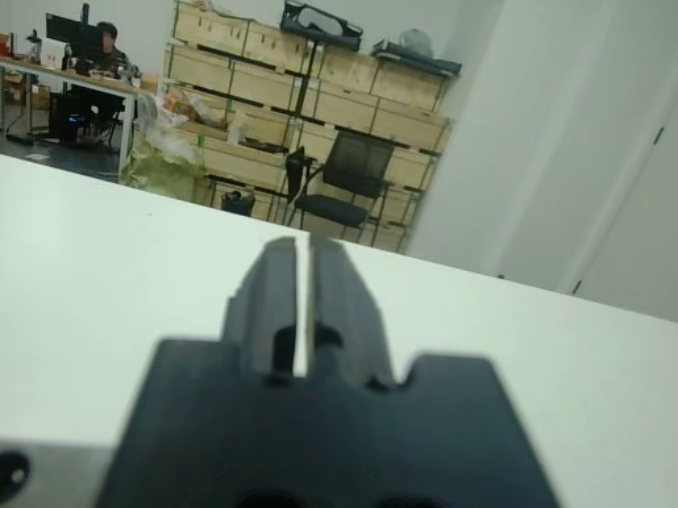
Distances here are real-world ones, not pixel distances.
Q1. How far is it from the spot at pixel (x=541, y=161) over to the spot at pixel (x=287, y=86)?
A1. approx. 1.67 metres

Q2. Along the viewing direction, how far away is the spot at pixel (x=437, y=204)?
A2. approx. 2.65 metres

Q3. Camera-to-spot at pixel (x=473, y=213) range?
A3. approx. 2.66 metres

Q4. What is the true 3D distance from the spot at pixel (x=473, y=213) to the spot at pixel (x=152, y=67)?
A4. approx. 2.79 metres

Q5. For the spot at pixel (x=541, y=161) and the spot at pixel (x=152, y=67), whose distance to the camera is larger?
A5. the spot at pixel (x=152, y=67)

